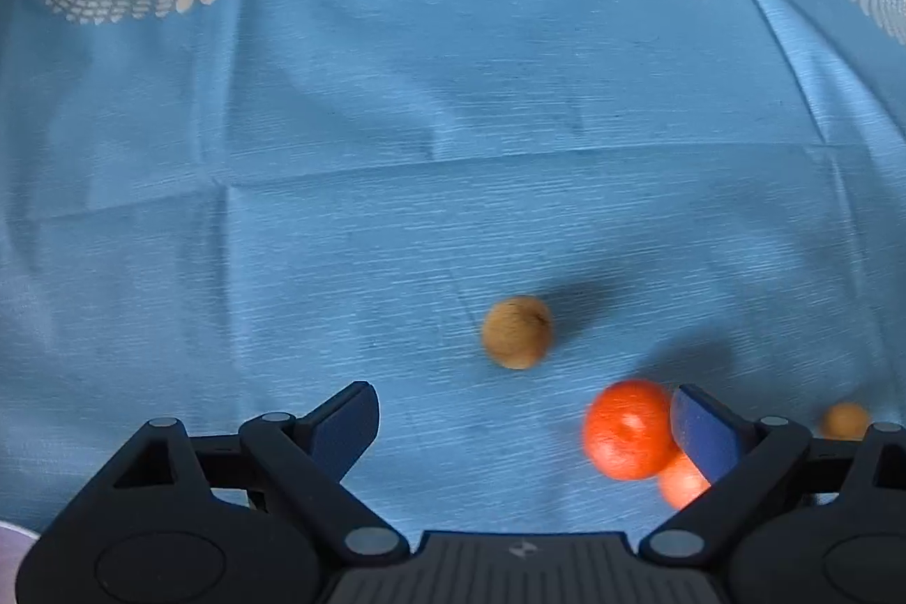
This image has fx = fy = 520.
**Depth to the small round brown fruit, please. (in centimetres) Roughly is fine. Leave out the unit.**
18

